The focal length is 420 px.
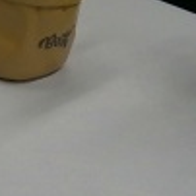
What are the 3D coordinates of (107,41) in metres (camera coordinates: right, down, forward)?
(0.007, -0.055, 0.435)

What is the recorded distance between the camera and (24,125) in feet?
0.900

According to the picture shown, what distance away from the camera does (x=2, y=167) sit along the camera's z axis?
9.14 inches

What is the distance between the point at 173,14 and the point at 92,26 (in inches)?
5.68

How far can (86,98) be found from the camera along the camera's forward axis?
327 millimetres

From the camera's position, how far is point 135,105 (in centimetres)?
33.8

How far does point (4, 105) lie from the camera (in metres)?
0.287

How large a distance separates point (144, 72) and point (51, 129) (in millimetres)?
140

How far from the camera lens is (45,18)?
0.298 m

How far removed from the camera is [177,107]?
1.160ft

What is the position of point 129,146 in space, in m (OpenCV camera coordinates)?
(0.019, 0.032, 0.288)

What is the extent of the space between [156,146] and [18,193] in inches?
4.40

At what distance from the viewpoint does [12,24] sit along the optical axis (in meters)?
0.293

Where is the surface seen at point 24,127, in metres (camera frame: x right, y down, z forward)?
(-0.048, 0.019, 0.271)

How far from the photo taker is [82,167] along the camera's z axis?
10.02 inches
